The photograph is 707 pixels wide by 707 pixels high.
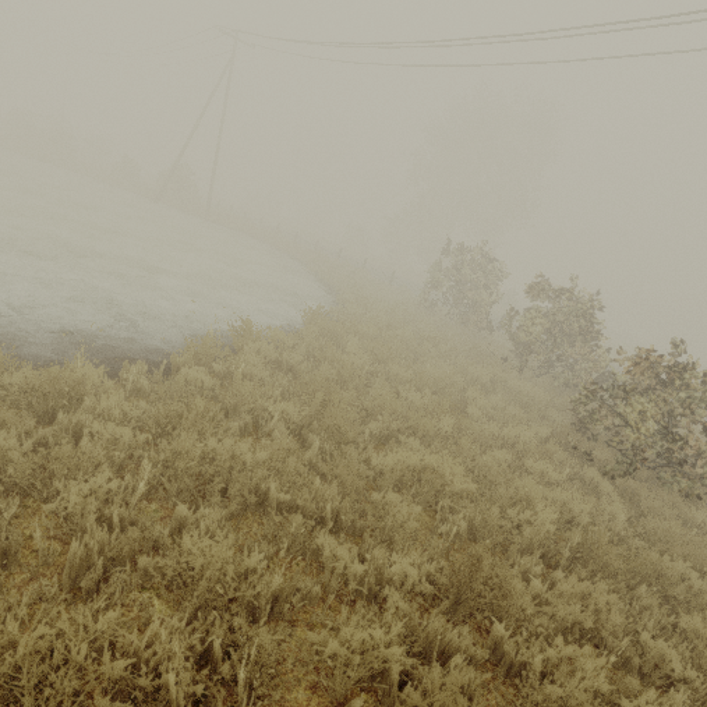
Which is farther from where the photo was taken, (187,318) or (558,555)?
(187,318)

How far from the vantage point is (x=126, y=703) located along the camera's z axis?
97.5 inches

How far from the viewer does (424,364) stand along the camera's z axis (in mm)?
11296

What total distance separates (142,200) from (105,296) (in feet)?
84.8

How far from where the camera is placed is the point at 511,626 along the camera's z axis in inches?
156

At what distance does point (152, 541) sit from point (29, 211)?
17.2m

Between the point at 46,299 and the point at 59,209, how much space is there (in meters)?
12.6

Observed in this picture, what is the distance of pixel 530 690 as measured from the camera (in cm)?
318

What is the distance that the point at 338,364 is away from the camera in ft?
26.2

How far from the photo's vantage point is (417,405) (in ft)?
24.7

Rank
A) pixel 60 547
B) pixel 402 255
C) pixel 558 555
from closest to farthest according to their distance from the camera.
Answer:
1. pixel 60 547
2. pixel 558 555
3. pixel 402 255

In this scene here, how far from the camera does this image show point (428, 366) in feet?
35.6

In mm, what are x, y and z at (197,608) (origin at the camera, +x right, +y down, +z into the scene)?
(-1083, 1772, 3066)

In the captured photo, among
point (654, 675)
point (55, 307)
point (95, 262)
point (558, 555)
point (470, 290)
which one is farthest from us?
point (470, 290)

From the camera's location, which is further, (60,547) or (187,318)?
(187,318)

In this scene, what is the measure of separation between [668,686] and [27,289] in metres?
11.0

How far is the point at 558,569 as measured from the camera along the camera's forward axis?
513cm

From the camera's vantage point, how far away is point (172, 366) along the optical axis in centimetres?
645

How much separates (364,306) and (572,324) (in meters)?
6.68

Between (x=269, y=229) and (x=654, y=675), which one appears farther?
(x=269, y=229)

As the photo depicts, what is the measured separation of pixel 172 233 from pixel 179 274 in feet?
29.8

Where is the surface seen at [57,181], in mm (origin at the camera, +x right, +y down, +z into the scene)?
(-17639, -10233, 26802)
